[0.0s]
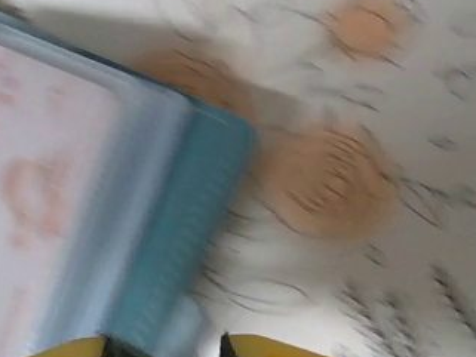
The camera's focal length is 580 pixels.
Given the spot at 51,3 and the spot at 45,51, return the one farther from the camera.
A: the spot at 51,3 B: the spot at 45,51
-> A: the spot at 51,3
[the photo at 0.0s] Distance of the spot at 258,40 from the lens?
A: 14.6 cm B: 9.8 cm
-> A: 14.6 cm
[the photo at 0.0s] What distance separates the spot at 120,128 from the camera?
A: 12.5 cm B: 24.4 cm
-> A: 12.5 cm
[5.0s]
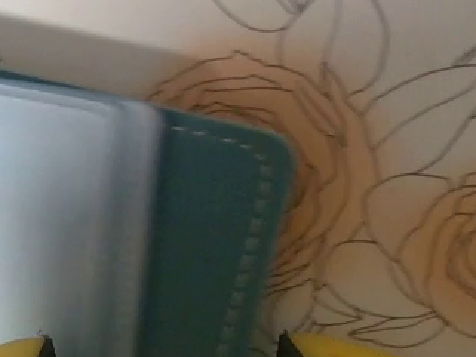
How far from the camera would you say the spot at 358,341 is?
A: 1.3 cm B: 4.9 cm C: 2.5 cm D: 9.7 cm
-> D: 9.7 cm
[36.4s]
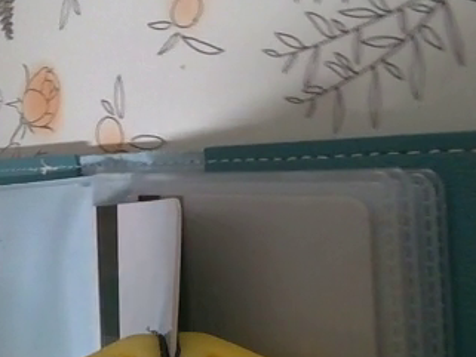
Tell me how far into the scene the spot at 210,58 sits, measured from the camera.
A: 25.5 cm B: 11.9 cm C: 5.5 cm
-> B: 11.9 cm
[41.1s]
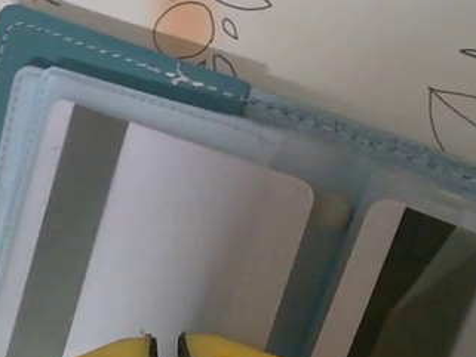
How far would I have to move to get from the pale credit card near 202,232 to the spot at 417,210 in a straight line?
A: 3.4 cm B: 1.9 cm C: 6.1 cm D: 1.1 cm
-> A: 3.4 cm
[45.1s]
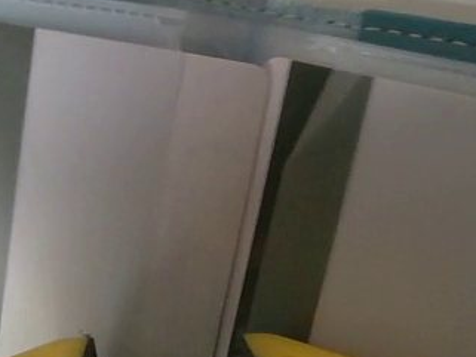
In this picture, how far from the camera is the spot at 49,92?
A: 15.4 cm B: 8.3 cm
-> B: 8.3 cm
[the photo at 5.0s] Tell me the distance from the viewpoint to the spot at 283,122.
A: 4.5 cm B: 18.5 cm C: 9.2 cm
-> C: 9.2 cm
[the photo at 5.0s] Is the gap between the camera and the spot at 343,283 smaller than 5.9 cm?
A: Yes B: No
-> B: No
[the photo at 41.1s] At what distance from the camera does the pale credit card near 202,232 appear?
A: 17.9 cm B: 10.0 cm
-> B: 10.0 cm
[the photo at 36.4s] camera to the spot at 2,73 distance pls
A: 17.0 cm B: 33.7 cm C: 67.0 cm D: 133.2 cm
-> A: 17.0 cm
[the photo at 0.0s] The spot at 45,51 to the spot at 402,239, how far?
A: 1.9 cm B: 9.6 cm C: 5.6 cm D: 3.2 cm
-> B: 9.6 cm
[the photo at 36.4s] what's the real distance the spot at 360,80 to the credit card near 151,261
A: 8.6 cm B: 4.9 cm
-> B: 4.9 cm
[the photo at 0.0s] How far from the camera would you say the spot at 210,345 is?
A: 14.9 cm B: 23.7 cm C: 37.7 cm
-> A: 14.9 cm
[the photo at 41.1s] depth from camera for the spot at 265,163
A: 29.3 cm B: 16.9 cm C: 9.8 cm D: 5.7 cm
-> C: 9.8 cm
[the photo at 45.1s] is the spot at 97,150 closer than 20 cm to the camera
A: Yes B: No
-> A: Yes
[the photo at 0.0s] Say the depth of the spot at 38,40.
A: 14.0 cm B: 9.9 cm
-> A: 14.0 cm
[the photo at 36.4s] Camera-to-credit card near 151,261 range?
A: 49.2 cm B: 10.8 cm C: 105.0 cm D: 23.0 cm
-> B: 10.8 cm
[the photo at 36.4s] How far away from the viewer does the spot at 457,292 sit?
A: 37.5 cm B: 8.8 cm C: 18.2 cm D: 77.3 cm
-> B: 8.8 cm
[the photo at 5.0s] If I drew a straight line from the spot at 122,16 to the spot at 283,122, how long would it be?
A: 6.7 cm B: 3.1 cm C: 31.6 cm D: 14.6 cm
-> B: 3.1 cm
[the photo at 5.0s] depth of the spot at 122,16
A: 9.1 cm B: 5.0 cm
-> A: 9.1 cm
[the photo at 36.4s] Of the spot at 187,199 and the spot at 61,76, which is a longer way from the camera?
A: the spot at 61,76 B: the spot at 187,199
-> A: the spot at 61,76
